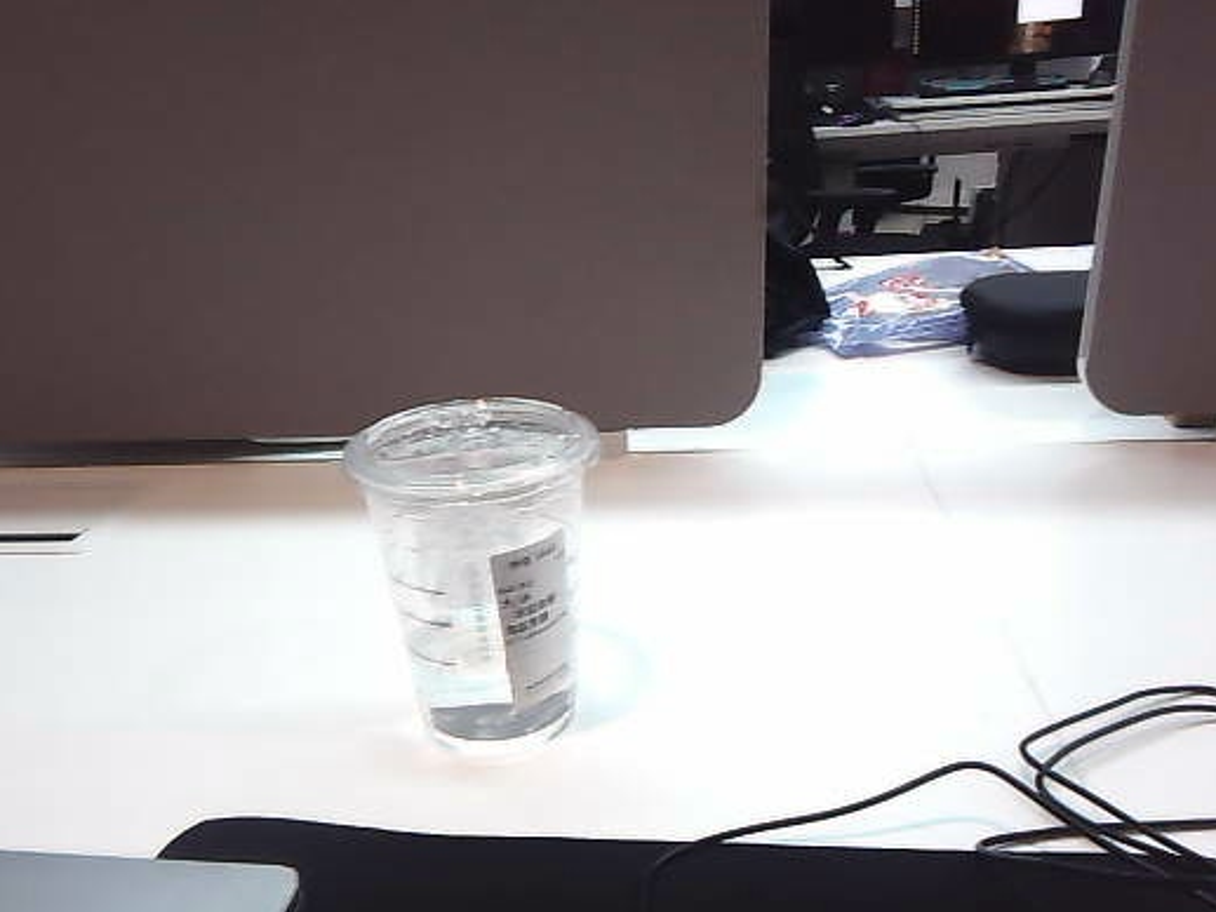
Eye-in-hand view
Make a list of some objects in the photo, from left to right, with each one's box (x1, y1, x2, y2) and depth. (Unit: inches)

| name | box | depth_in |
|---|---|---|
| clear plastic cup | [343, 397, 597, 755] | 14.7 |
| clear plastic bag | [821, 252, 1028, 357] | 40.0 |

